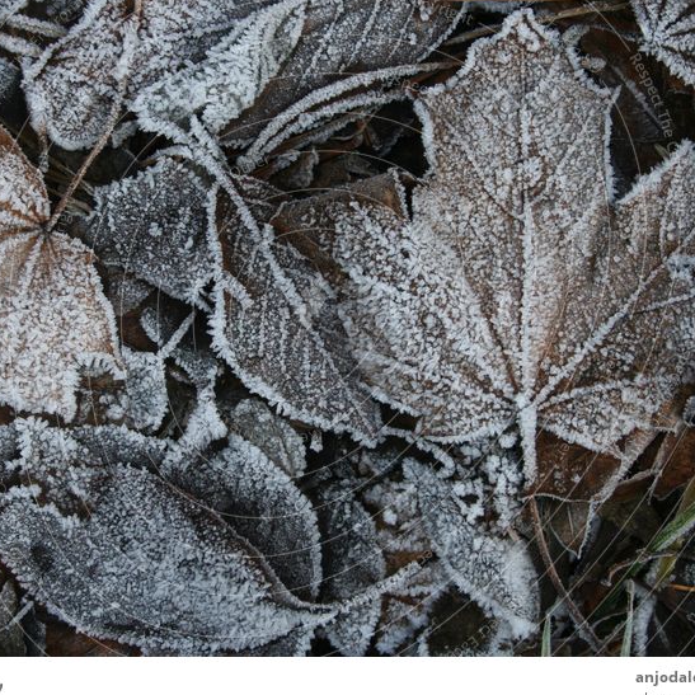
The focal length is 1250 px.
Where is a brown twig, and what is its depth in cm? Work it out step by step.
Pixel: (558, 582)
Edges: (529, 499), (596, 651)
Apparent span = sqrt((596 - 529)**2 + (651 - 499)**2) = 166 px
Real span ~ 4.0 cm
Distance from the camera = focal length * real span / apparent span = 1250 * 4.0 / 166 = 30.1 cm
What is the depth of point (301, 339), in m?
0.292
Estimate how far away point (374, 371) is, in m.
0.294
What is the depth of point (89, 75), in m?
0.295
